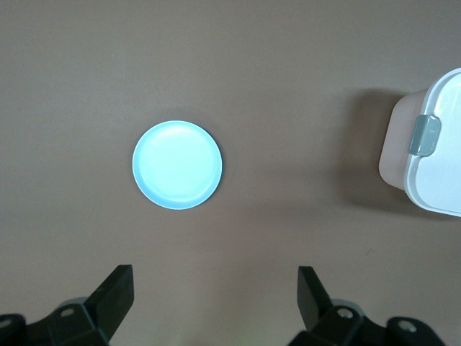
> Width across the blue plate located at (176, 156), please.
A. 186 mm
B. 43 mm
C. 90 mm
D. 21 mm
A. 186 mm
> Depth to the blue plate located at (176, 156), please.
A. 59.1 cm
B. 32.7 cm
A. 59.1 cm
